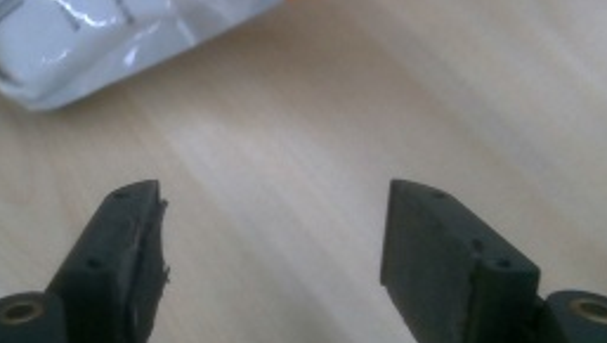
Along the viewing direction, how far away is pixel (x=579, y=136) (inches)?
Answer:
Close to 7.2 inches.
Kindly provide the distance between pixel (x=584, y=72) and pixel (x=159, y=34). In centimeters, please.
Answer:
About 14.6 centimeters.
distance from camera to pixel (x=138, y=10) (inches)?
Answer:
Roughly 5.9 inches.
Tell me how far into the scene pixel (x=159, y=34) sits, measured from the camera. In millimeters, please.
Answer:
Estimated at 154 millimeters.
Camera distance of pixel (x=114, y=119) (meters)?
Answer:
Somewhere near 0.168 meters.
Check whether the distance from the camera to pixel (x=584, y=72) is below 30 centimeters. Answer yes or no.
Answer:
Yes.
